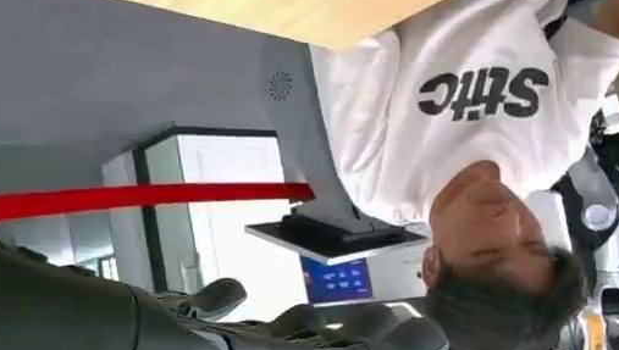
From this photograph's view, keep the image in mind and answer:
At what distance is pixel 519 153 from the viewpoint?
82.9 cm

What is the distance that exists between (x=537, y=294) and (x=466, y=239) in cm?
11.6

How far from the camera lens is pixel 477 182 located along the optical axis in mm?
787

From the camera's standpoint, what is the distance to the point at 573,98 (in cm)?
84.3

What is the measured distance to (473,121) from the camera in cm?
81.0

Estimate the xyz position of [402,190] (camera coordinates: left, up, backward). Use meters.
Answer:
(-0.144, -0.025, -0.822)

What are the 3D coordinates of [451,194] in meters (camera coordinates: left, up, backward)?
(-0.213, -0.030, -0.796)

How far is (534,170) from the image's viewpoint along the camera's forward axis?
85.0 centimetres

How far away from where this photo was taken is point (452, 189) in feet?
2.613

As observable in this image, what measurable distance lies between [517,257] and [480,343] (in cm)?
12.4

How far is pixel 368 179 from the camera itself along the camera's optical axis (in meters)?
0.823

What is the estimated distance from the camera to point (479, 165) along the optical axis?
0.804 m

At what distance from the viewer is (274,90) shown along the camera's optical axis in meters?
1.612

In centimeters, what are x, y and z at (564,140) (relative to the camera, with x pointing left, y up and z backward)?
(-41.6, 5.5, -86.2)
